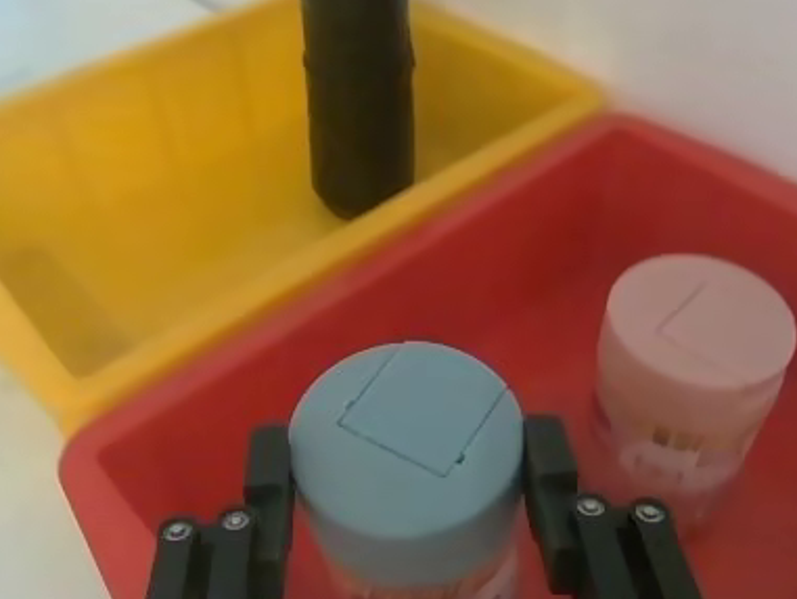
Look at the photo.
**Question:** What is the distance between the camera and the pink-lidded jar @ (699, 329)? No need to be exact. Tell me briefly.
**Answer:** 22 centimetres.

**Question:** For a 3 centimetres opening, is the pink-lidded jar @ (699, 329) narrow enough?
**Answer:** no

**Question:** Sanity check: how long is the pink-lidded jar @ (699, 329) really? No need to be exact. Tell me briefly.
**Answer:** Somewhere around 7 centimetres.

